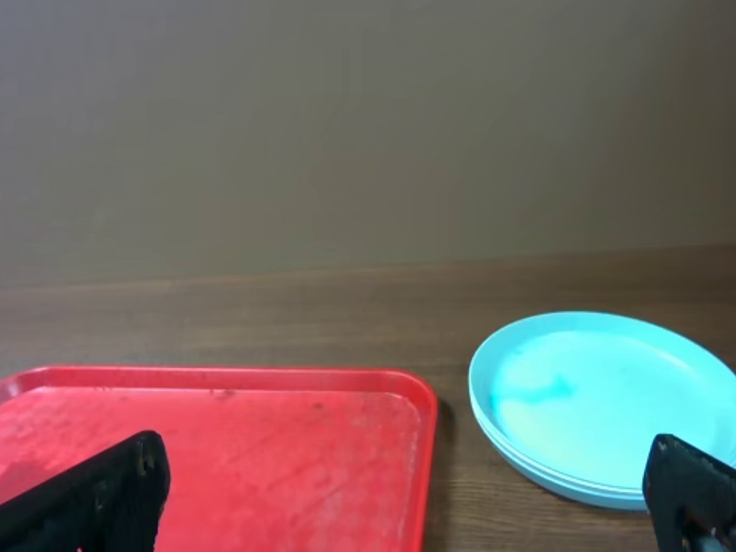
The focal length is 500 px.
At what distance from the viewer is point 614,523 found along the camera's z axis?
10.65 inches

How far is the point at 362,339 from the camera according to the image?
488 mm

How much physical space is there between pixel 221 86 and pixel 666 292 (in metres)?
0.528

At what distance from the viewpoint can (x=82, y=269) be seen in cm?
71.5

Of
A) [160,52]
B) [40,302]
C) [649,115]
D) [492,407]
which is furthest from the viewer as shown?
[40,302]

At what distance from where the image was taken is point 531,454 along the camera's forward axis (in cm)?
31.2

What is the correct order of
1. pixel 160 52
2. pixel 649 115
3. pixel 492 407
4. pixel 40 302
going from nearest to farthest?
pixel 492 407
pixel 649 115
pixel 160 52
pixel 40 302

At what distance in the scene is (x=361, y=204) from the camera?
2.002ft

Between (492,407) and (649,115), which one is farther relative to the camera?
(649,115)

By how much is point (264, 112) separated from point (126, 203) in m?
0.226

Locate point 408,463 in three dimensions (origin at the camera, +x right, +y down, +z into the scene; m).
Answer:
(0.028, 0.126, 0.332)

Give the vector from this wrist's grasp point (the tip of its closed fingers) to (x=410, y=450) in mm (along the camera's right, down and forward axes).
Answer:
(22, 86, 249)

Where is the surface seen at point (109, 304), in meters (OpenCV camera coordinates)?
(-0.321, 0.035, 0.644)

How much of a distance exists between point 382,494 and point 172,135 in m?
0.485

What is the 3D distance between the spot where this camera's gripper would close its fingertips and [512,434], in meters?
0.260

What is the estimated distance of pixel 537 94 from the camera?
1.707 ft

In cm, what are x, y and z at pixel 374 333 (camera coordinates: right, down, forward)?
(0.8, 5.7, 49.3)

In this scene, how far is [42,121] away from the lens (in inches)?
24.50

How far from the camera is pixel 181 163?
0.620 meters

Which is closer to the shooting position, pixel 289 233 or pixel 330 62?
pixel 330 62

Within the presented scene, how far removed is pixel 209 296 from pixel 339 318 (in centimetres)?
19.0

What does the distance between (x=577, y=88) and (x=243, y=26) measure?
1.187ft

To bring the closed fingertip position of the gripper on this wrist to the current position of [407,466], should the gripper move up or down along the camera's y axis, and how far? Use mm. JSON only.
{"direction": "down", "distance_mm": 93}

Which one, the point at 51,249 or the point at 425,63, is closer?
the point at 425,63

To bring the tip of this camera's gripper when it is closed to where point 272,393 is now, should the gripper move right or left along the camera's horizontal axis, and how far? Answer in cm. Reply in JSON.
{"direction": "left", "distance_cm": 8.7}

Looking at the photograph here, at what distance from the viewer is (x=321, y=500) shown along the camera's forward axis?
31.6 centimetres

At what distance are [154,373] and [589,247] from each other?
0.495 meters
